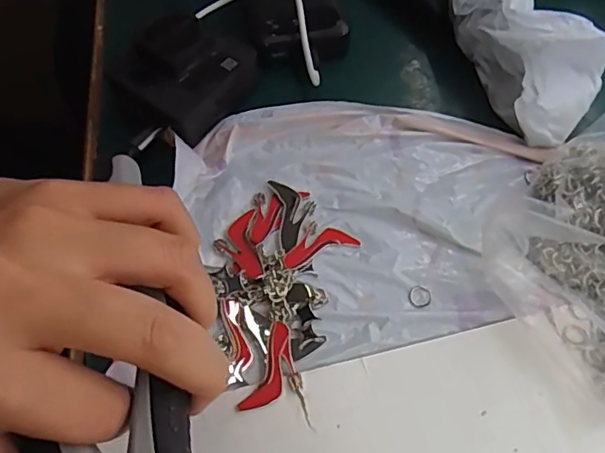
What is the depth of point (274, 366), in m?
0.269
